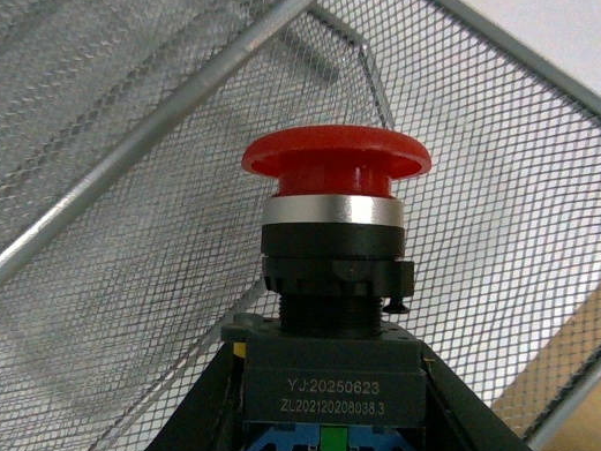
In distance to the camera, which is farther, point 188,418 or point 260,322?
point 260,322

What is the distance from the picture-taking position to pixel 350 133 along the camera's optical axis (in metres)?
0.08

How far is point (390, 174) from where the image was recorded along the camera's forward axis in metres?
0.09

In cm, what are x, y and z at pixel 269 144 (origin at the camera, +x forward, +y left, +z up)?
(8.6, 0.6, 1.5)

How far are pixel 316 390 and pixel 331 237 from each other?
27 millimetres

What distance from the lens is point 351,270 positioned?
0.08 meters

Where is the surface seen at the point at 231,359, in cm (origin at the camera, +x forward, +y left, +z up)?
(8.6, 1.3, -2.5)

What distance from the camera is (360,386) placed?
79 millimetres

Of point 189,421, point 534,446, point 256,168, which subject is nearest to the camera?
point 189,421

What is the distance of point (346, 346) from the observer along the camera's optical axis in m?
0.08

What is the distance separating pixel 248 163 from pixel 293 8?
5.8 centimetres

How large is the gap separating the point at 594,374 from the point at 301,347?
0.10 meters

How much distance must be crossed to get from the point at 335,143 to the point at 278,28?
0.185 feet

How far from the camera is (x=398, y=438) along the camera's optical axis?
80 millimetres

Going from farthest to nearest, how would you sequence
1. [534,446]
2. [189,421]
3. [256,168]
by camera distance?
1. [534,446]
2. [256,168]
3. [189,421]

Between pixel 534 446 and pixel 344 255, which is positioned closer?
pixel 344 255

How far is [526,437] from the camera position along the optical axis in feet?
0.43

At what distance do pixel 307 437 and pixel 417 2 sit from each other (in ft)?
0.45

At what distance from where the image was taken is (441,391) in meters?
0.08

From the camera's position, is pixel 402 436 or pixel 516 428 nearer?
pixel 402 436

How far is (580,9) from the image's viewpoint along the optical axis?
11.49 inches

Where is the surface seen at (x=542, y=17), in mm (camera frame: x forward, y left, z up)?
(291, -148, 127)
